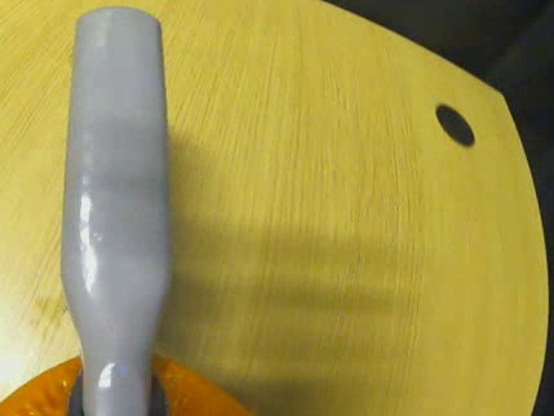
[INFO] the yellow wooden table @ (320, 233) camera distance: 9.4 inches.
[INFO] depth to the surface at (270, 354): 7.6 inches.
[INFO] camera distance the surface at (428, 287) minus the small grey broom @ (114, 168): 6.0 inches.
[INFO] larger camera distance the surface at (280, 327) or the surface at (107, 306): The surface at (280, 327).
